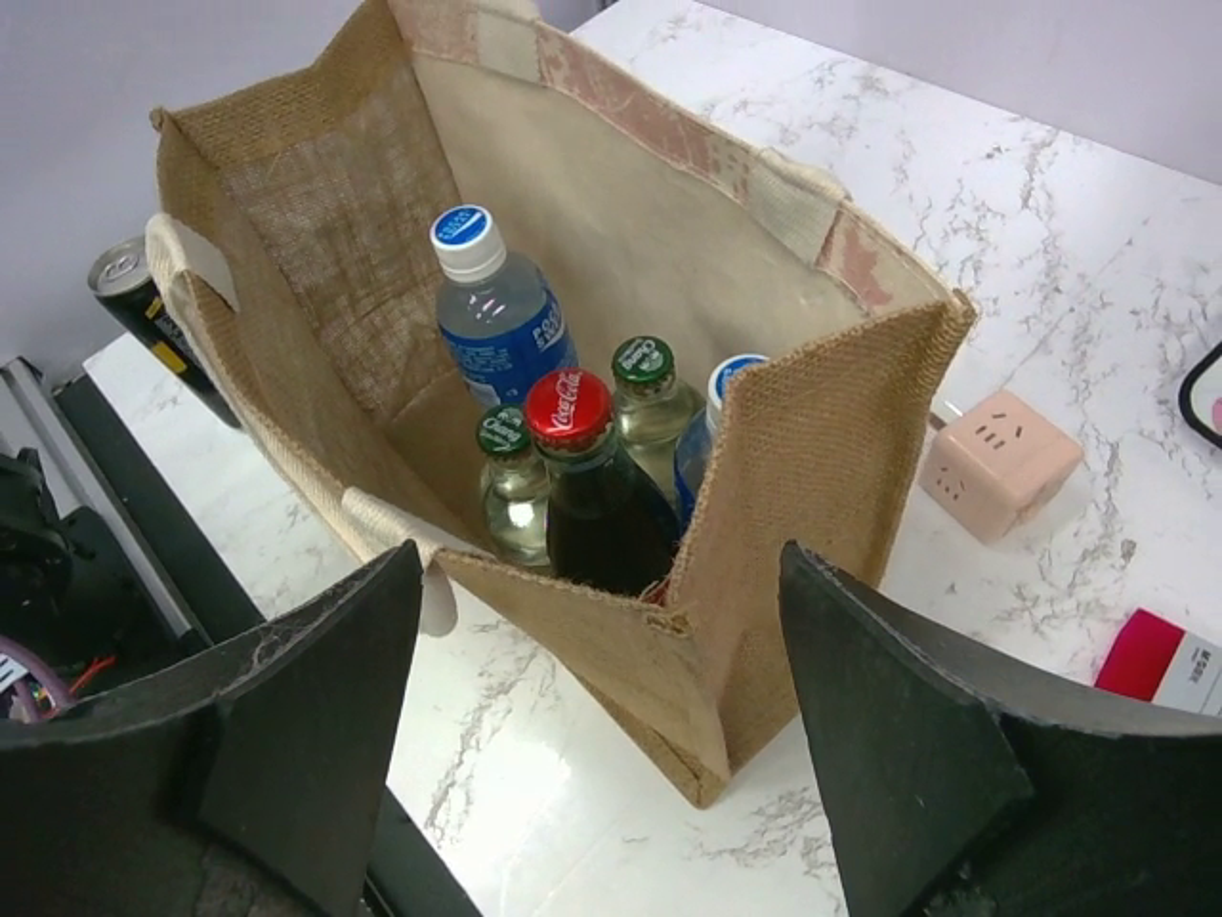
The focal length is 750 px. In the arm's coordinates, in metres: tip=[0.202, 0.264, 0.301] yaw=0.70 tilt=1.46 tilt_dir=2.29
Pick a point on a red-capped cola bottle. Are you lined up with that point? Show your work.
Red-capped cola bottle: at (613, 526)
Spot straight below the gripper: (690, 810)
Offset right in the picture ≈ -0.010 m
Offset up in the picture ≈ 0.064 m
Picture right, in the arm's axes = (cos(yaw), sin(yaw)) = (cos(0.70), sin(0.70)) = (0.765, 0.644)
Picture up, in the arm's axes = (-sin(yaw), cos(yaw)) = (-0.644, 0.765)
Move = offset right * picture right + offset up * picture up = -0.010 * (0.765, 0.644) + 0.064 * (-0.644, 0.765) = (-0.049, 0.043) m
New position = tip + move = (0.202, 0.264) + (-0.049, 0.043) = (0.153, 0.307) m
Length of the move = sqrt((-0.049)^2 + 0.043^2) = 0.065 m
Lined up (within 0.02 m)? 0.065 >= 0.02, so no
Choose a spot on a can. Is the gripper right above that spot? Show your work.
Can: at (121, 281)
Spot straight below the gripper: (690, 810)
Offset right in the picture ≈ -0.316 m
Offset up in the picture ≈ 0.280 m
Picture right, in the arm's axes = (cos(yaw), sin(yaw)) = (cos(0.70), sin(0.70)) = (0.765, 0.644)
Picture up, in the arm's axes = (-sin(yaw), cos(yaw)) = (-0.644, 0.765)
Move = offset right * picture right + offset up * picture up = -0.316 * (0.765, 0.644) + 0.280 * (-0.644, 0.765) = (-0.422, 0.011) m
New position = tip + move = (0.202, 0.264) + (-0.422, 0.011) = (-0.220, 0.275) m
Length of the move = sqrt((-0.422)^2 + 0.011^2) = 0.422 m
Lined up (within 0.02 m)? 0.422 >= 0.02, so no
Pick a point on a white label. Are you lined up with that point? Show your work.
White label: at (1190, 686)
Spot straight below the gripper: (690, 810)
Offset right in the picture ≈ 0.252 m
Offset up in the picture ≈ 0.044 m
Picture right, in the arm's axes = (cos(yaw), sin(yaw)) = (cos(0.70), sin(0.70)) = (0.765, 0.644)
Picture up, in the arm's axes = (-sin(yaw), cos(yaw)) = (-0.644, 0.765)
Move = offset right * picture right + offset up * picture up = 0.252 * (0.765, 0.644) + 0.044 * (-0.644, 0.765) = (0.164, 0.196) m
New position = tip + move = (0.202, 0.264) + (0.164, 0.196) = (0.366, 0.460) m
Length of the move = sqrt(0.164^2 + 0.196^2) = 0.256 m
Lined up (within 0.02 m)? 0.256 >= 0.02, so no
